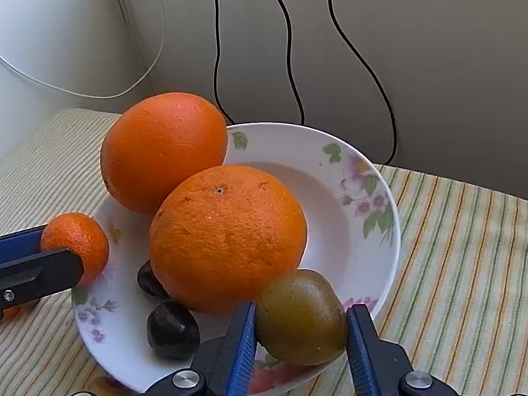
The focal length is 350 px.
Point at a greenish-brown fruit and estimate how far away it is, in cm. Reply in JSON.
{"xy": [300, 323], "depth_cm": 10.7}
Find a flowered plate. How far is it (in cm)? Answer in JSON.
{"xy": [344, 197], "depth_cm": 19.0}
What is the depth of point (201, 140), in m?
0.173
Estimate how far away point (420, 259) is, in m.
0.184
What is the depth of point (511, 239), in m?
0.179
